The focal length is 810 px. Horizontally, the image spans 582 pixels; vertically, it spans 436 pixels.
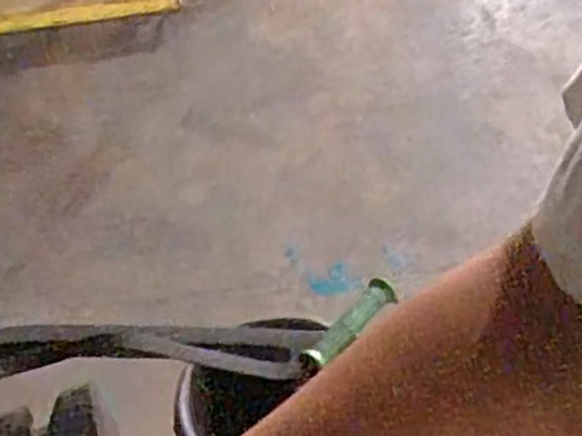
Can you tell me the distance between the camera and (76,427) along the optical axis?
1.698 feet

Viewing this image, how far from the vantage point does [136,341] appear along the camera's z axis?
0.468 m

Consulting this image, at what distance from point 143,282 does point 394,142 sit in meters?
0.714

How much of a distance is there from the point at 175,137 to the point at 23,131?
0.353 meters

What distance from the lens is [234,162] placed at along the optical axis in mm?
1881

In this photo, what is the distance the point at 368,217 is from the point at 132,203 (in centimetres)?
51.2

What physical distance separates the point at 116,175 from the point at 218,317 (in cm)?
46.4

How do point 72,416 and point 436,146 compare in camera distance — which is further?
point 436,146

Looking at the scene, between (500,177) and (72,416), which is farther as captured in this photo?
(500,177)

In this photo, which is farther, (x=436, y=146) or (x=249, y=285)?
(x=436, y=146)

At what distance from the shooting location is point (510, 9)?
2.322 m

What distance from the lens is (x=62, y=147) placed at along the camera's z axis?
185.6 centimetres

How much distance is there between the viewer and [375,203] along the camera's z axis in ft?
5.767

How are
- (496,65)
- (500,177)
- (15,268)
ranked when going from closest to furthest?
(15,268)
(500,177)
(496,65)

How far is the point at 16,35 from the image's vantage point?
2130 mm

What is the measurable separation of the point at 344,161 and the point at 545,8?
0.854 meters

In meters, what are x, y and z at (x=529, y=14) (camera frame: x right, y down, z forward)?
(0.662, -0.567, 2.291)

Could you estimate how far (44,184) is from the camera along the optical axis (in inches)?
69.99

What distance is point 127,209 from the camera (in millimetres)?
1753

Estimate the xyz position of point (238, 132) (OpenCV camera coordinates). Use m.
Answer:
(-0.126, -0.205, 1.946)

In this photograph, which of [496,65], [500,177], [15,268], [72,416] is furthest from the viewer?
[496,65]

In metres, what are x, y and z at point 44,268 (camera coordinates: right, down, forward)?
(-0.498, 0.102, 1.619)

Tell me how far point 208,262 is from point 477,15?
117.2 cm
